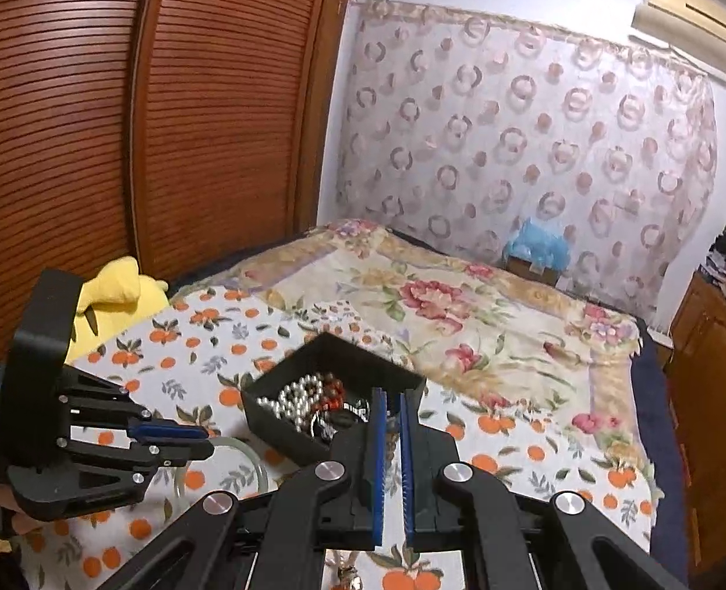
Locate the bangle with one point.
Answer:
(220, 465)

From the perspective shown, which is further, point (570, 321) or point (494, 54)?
point (494, 54)

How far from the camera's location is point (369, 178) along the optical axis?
228.1 cm

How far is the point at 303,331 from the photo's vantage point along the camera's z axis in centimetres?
47.7

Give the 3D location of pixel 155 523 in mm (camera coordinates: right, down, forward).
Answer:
(-182, 188, 219)

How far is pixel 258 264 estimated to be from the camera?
111.2 centimetres

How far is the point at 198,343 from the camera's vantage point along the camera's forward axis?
1.423ft

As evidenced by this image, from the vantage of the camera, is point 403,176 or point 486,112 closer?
point 486,112

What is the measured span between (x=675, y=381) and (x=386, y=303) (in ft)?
5.396

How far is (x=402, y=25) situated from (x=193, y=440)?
94.10 inches

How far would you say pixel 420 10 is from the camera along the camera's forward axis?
1.677m

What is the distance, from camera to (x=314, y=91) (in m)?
1.283

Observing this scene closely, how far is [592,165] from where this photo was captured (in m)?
1.585

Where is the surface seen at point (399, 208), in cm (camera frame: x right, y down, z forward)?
(23.0, -55.8, 225.5)

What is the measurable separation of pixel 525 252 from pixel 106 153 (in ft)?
6.449

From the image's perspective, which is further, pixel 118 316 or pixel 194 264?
pixel 194 264

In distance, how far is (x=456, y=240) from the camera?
215.1cm

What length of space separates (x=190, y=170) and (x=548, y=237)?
5.907ft
